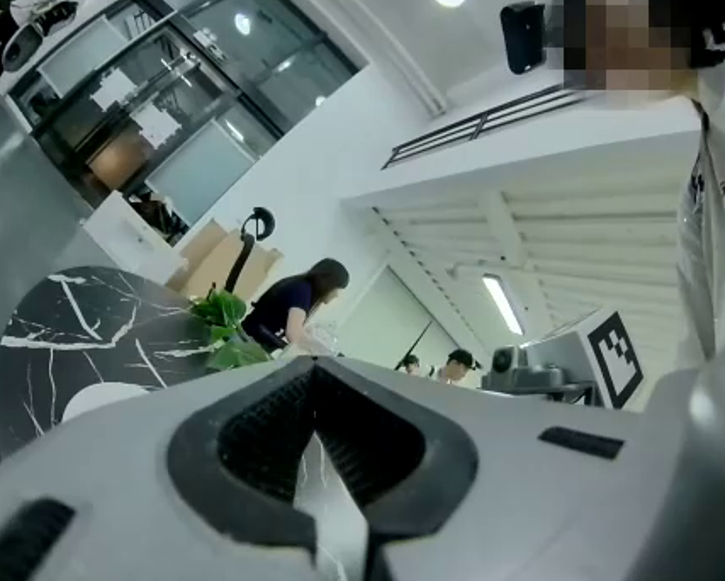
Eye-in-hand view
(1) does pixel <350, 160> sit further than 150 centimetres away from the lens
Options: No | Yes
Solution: Yes
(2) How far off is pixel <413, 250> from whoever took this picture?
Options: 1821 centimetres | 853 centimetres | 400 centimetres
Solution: 400 centimetres
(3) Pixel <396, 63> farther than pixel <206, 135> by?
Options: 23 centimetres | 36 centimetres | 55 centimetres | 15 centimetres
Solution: 55 centimetres
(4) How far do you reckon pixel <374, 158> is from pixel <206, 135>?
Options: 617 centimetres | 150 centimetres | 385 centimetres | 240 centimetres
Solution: 240 centimetres
